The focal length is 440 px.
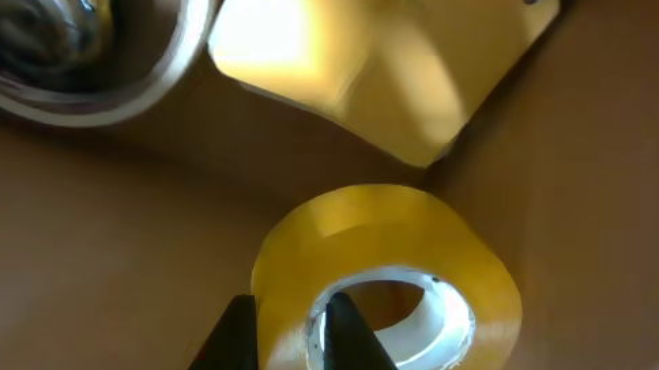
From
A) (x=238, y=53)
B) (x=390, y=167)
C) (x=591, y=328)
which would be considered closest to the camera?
(x=591, y=328)

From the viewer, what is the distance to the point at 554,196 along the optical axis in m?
0.121

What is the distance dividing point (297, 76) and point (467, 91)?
0.053m

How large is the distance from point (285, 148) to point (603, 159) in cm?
9.6

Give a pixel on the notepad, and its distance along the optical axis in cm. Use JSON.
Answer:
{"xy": [368, 40], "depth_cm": 12.5}

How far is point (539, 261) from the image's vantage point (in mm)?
120

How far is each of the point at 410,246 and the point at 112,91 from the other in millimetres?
109

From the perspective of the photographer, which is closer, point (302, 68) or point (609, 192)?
point (609, 192)

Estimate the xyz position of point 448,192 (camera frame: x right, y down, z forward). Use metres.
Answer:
(0.043, 0.003, 0.168)

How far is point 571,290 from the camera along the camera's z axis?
0.109m

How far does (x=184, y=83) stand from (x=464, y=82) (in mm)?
92

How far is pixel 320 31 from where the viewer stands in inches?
4.80

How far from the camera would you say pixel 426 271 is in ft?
0.296

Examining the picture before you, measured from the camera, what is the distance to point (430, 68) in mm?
133

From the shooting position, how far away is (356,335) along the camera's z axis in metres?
0.074

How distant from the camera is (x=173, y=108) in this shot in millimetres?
152

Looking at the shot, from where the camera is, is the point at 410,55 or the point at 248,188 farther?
the point at 248,188

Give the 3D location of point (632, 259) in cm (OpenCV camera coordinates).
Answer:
(6.2, 1.5, 9.7)
